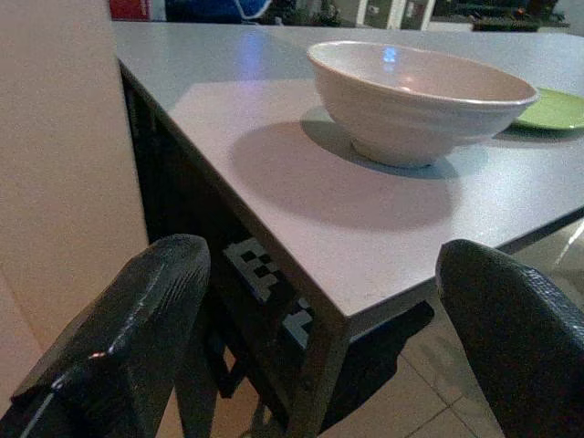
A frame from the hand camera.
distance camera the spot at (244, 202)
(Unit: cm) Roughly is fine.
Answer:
~26 centimeters
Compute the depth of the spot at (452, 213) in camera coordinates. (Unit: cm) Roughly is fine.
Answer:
~27 centimeters
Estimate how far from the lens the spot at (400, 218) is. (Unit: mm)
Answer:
~261 millimeters
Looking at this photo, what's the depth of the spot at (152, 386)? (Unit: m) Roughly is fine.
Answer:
~0.07 meters
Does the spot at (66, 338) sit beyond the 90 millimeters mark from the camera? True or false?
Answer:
false
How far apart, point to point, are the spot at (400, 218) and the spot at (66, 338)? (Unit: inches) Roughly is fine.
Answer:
~9 inches
